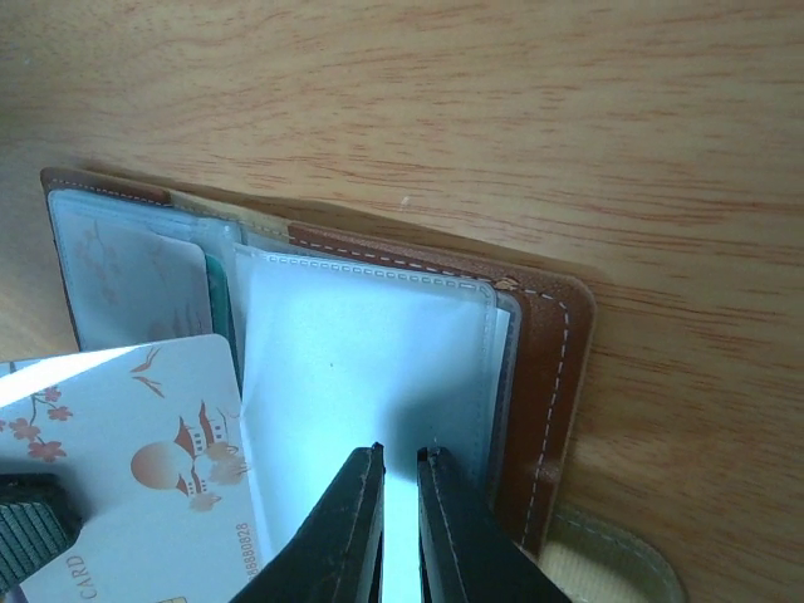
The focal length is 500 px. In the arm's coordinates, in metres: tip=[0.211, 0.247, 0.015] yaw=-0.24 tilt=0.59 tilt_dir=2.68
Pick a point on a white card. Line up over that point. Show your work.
White card: pixel (135, 426)
Spot straight below the gripper: (405, 469)
Offset right in the picture ~ -0.053 m
Offset up in the picture ~ 0.003 m
Picture right, in the arm's axes = (cos(yaw), sin(yaw)) = (cos(-0.24), sin(-0.24)) = (0.971, -0.238)
Picture up, in the arm's axes = (-sin(yaw), cos(yaw)) = (0.238, 0.971)
Move = offset right * picture right + offset up * picture up = -0.053 * (0.971, -0.238) + 0.003 * (0.238, 0.971) = (-0.051, 0.016) m
Target = tip + move = (0.211, 0.247) + (-0.051, 0.016) = (0.160, 0.263) m
Length of the move = sqrt((-0.051)**2 + 0.016**2) = 0.053 m
Lined up already (within 0.02 m)? 0.053 >= 0.02, so no
